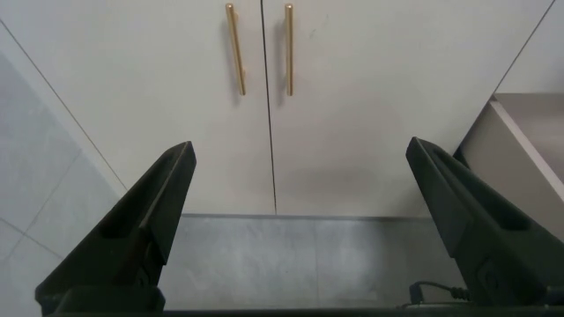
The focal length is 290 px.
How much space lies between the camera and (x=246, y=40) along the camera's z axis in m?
0.435

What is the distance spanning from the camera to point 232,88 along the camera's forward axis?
503 millimetres

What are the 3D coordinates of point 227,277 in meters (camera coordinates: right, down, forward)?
(-0.148, 0.327, 0.803)

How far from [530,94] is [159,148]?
716mm

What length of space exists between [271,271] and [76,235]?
484 mm

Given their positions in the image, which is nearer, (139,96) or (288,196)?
(139,96)

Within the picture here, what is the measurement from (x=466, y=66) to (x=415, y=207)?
433 millimetres

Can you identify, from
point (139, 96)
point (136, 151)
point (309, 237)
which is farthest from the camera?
point (309, 237)

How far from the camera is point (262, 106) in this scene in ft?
1.749

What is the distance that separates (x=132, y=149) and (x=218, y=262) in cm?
40.7

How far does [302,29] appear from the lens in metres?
0.422

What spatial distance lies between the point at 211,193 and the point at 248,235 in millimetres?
219

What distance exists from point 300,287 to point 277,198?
0.259 m

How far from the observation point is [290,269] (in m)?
0.819

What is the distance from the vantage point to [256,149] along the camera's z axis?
61.8cm

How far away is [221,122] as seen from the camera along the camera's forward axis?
0.564 m

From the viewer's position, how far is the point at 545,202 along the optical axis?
43.0 centimetres

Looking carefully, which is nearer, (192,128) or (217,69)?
(217,69)

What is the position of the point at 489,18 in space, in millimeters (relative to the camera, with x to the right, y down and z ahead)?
(298, -202, 408)

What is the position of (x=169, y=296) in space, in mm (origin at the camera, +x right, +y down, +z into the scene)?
(-298, 364, 767)

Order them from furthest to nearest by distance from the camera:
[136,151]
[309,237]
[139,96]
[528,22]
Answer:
[309,237], [136,151], [139,96], [528,22]

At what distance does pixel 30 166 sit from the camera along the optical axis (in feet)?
1.663

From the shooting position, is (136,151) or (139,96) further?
(136,151)
